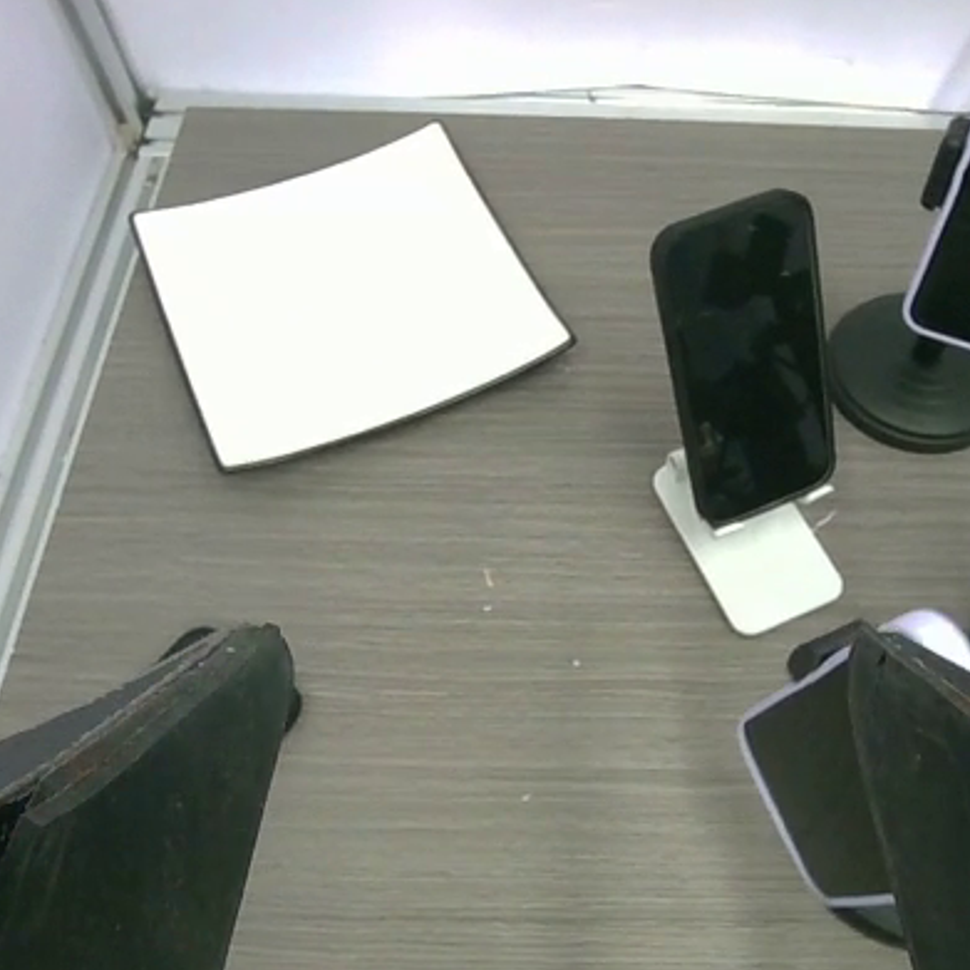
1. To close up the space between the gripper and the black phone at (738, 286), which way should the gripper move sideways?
right
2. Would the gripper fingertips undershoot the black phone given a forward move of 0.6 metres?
no
